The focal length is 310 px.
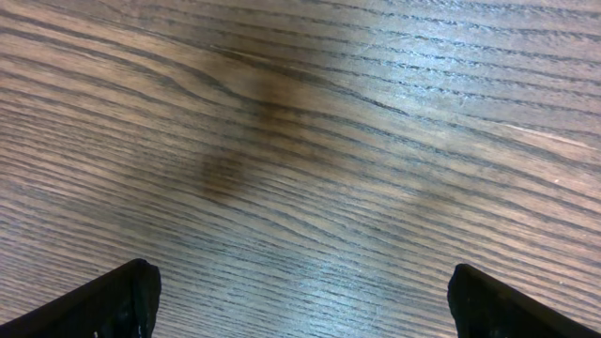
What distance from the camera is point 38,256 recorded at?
0.443 feet

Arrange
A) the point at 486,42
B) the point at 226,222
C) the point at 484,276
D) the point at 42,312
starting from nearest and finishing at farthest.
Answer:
the point at 42,312 < the point at 484,276 < the point at 486,42 < the point at 226,222

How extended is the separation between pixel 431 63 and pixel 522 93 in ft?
0.113

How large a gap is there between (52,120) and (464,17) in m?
0.159

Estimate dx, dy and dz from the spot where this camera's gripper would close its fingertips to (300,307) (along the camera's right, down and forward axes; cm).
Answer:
(0.0, 2.7, 3.8)

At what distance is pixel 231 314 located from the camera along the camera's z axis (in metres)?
0.136

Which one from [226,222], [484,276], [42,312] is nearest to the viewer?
[42,312]

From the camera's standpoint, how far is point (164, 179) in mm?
123

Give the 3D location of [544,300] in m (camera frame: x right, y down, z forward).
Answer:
(0.101, 0.054, 0.125)

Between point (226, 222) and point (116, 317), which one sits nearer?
point (116, 317)

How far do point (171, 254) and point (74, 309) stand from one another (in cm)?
6.8

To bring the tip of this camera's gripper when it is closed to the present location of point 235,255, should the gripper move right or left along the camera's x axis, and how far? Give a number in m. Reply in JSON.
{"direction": "left", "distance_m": 0.027}

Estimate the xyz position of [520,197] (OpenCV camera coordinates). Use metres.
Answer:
(0.084, 0.011, 0.116)

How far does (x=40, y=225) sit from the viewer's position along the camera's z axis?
131 millimetres

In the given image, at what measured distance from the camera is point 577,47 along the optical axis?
103mm

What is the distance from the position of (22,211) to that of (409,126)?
165 millimetres

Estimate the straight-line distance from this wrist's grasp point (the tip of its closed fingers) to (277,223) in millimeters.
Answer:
33

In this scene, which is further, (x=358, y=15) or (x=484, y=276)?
(x=358, y=15)

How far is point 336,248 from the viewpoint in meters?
0.125

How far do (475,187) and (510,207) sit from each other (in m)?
0.016

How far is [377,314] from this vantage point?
0.132 meters

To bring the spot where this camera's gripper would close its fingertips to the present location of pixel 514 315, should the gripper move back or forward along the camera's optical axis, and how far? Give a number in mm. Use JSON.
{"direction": "back", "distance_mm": 28}

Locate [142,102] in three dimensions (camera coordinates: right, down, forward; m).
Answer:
(-0.061, -0.026, 0.116)

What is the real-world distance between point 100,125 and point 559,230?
0.185 metres

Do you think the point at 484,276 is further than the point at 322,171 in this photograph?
No

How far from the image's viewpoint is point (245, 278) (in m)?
0.131

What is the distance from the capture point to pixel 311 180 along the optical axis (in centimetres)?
11.9
